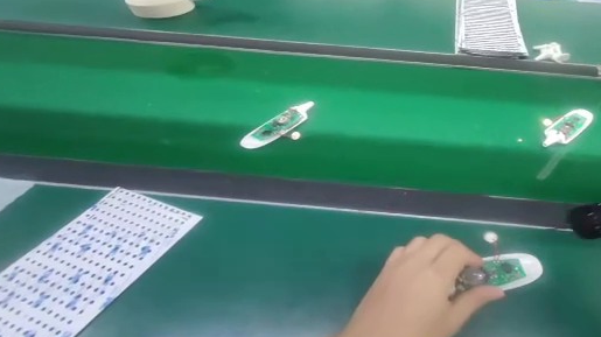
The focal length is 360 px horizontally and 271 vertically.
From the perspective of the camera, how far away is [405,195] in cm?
40.2

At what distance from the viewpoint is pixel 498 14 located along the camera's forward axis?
0.585 metres

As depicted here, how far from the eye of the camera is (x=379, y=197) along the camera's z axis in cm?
41.1

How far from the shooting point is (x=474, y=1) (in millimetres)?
630

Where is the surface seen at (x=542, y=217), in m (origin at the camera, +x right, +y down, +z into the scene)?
(0.253, 0.079, 0.349)

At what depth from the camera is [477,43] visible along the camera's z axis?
550 mm

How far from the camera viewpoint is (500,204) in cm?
36.3

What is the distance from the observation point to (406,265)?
0.309 metres

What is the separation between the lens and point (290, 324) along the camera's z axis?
369mm

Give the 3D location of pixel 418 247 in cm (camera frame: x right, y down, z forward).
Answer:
(10.2, 9.4, 32.4)

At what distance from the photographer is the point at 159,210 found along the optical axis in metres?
0.476
